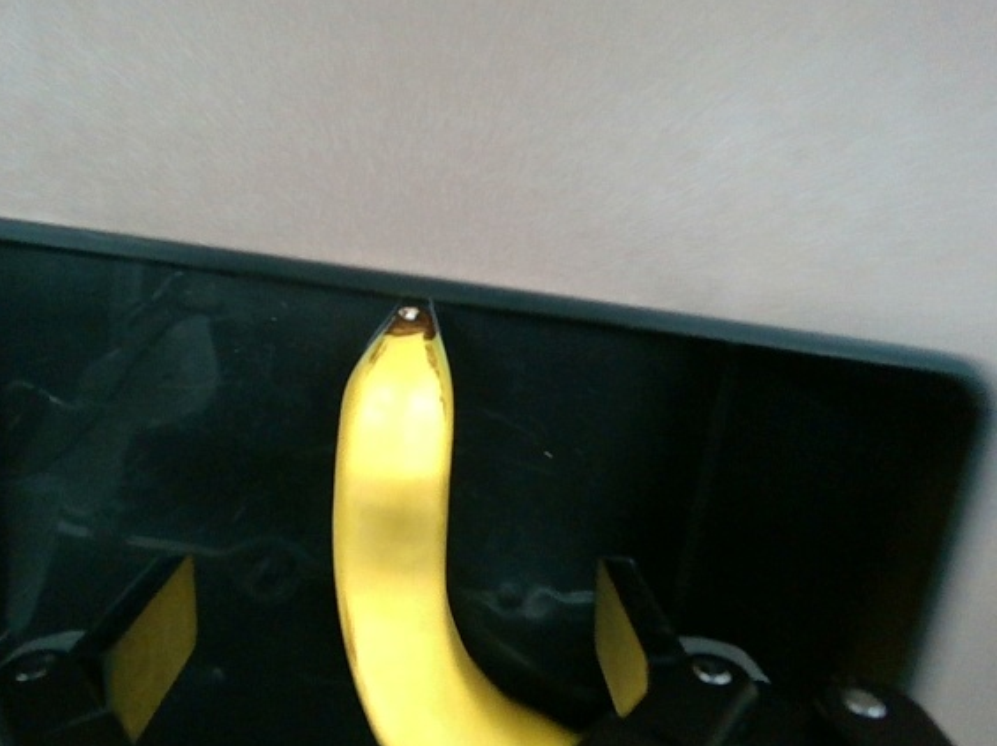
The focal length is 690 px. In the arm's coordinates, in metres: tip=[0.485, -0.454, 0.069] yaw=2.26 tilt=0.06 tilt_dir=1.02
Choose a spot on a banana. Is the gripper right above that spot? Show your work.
Banana: at (399, 563)
Spot straight below the gripper: (400, 535)
Error right in the picture ≈ -0.001 m
Error up in the picture ≈ -0.009 m
Picture right, in the arm's axes = (cos(yaw), sin(yaw)) = (cos(2.26), sin(2.26)) = (-0.636, 0.772)
Picture up, in the arm's axes = (-sin(yaw), cos(yaw)) = (-0.772, -0.636)
Move = error right × picture right + error up × picture up = -0.001 × (-0.636, 0.772) + (-0.009) × (-0.772, -0.636) = (0.008, 0.005) m
Target = tip + move = (0.485, -0.454) + (0.008, 0.005) = (0.493, -0.449) m
Distance to move = √(0.008² + 0.005²) = 0.009 m
Lined up (within 0.02 m)? 0.009 < 0.02, so yes
